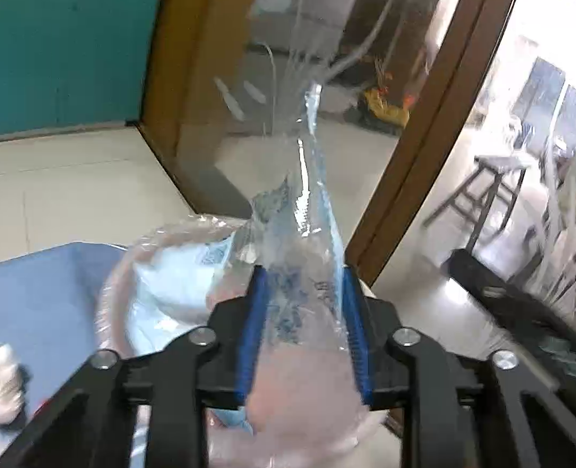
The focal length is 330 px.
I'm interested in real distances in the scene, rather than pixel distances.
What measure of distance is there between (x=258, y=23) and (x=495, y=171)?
663 millimetres

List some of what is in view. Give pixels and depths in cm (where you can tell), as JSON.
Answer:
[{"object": "pale pink lined basket", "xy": [118, 277], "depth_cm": 27.4}, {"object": "clear plastic bag", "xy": [300, 223]}]

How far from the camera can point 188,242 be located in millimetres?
348

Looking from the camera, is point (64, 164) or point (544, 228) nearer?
point (544, 228)

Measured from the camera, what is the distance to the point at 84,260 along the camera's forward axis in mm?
340

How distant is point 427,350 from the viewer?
0.070m

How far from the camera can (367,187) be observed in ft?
1.990

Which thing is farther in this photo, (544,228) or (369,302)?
(544,228)

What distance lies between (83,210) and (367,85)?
95.1 centimetres

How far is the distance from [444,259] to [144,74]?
1.425 m

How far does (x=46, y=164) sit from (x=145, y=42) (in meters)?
0.679

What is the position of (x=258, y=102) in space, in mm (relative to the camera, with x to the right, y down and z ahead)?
(-77, -328, 780)

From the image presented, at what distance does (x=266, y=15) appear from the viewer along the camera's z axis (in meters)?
0.689

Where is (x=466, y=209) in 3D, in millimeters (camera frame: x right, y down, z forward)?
(292, -34, 485)

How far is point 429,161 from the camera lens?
19.10 inches

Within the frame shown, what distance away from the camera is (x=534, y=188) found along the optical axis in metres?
0.387

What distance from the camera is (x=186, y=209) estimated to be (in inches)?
45.17

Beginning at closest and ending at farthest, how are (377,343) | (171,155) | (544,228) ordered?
(377,343) → (544,228) → (171,155)
